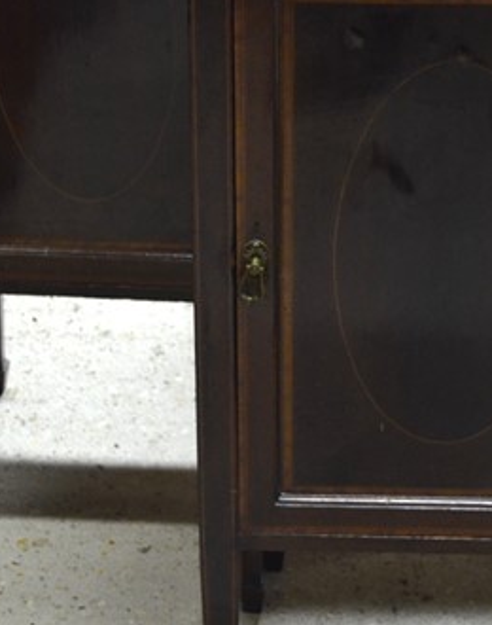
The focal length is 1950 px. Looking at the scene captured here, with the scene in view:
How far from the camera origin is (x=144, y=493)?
238 centimetres

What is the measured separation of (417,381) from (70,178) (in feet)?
1.87

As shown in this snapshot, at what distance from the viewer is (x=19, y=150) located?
2038 mm

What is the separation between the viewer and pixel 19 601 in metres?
2.19

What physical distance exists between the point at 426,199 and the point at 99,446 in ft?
3.31

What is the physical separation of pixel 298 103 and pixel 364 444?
0.32 m

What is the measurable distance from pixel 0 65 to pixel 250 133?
560 millimetres

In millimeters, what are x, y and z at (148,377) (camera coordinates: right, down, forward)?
(-129, 87, 2604)

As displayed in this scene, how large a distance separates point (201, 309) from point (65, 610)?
0.70 metres

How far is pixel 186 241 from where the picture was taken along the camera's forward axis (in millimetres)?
2060

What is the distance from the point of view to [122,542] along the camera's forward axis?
229cm

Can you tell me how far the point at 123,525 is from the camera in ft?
7.61

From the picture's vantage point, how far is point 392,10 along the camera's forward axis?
1465mm

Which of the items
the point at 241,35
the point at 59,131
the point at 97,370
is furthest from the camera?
the point at 97,370

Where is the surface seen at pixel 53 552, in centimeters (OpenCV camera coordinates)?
(-22, 28, 228)

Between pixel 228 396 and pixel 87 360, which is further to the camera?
pixel 87 360

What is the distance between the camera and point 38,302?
2.79 metres

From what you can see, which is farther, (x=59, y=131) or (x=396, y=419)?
(x=59, y=131)

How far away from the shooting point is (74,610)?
2.18 meters

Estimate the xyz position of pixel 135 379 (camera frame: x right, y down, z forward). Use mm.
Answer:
(-147, 89, 2599)

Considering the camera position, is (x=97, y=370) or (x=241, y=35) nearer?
(x=241, y=35)

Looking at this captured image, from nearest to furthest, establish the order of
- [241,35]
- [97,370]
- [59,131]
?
[241,35]
[59,131]
[97,370]

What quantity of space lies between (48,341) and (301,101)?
124 cm
